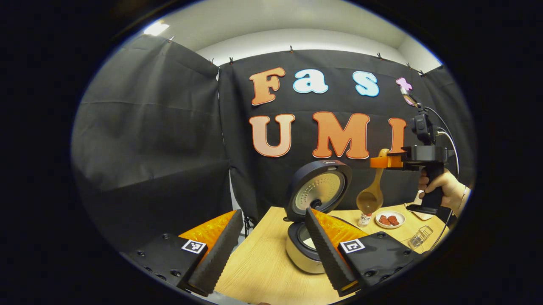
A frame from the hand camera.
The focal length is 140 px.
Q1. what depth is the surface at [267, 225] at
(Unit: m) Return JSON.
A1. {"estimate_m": 0.620}

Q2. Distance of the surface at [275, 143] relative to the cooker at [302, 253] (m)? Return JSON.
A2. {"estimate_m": 0.700}

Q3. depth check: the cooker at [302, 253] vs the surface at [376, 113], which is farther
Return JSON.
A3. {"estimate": "surface at [376, 113]"}

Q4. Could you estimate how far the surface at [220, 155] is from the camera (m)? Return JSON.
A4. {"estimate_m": 0.902}

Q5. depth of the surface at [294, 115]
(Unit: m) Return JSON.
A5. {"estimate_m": 0.780}

